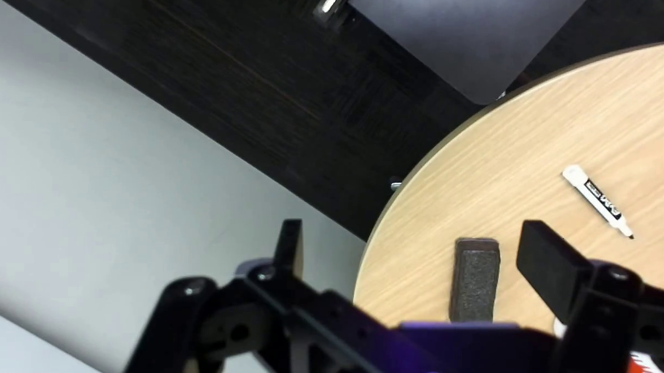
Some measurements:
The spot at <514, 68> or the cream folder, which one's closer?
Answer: No cream folder in view
How much is the distance from the spot at <144, 81> to the spot at <33, 10>?
Answer: Approx. 38 centimetres
Can you tell how far the dark eraser is from the camera?
Answer: Approx. 49 centimetres
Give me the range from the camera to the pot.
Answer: Pot not found
